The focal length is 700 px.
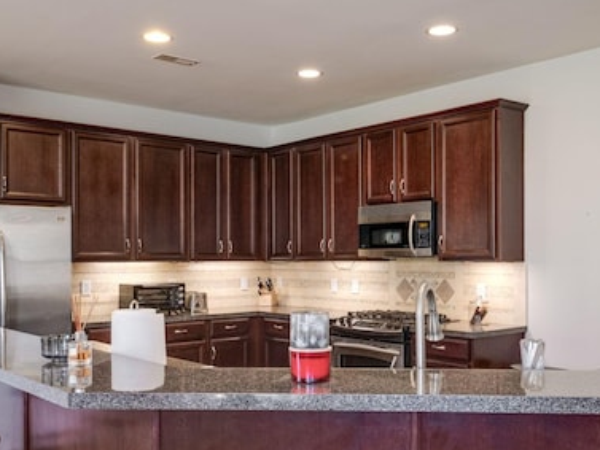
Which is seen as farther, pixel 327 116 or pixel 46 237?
pixel 327 116

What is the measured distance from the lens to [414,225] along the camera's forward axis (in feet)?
16.0

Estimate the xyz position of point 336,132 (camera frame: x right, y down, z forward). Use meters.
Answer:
(0.31, -0.77, 5.86)

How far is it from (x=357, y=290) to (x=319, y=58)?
2155mm

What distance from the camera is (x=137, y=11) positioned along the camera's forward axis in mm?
3673

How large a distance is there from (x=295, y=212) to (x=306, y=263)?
579mm

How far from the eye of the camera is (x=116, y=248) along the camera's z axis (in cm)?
542

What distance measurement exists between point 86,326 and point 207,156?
1779mm

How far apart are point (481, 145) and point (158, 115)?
9.31 ft

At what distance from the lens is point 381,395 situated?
1.62m

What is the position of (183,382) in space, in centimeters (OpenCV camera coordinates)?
(-31, 42, 185)

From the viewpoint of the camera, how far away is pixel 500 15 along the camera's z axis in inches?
145

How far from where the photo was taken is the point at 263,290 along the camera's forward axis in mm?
6536

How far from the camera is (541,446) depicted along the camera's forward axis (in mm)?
1681

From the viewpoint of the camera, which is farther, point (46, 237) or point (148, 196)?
point (148, 196)

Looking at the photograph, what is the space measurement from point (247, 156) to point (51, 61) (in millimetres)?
2109

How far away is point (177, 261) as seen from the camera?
19.1ft

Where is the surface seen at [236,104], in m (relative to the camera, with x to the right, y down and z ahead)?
(-0.52, -0.98, 5.78)

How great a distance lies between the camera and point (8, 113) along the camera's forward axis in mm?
5133

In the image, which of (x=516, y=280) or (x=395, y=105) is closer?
(x=516, y=280)

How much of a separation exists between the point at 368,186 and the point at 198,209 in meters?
1.51
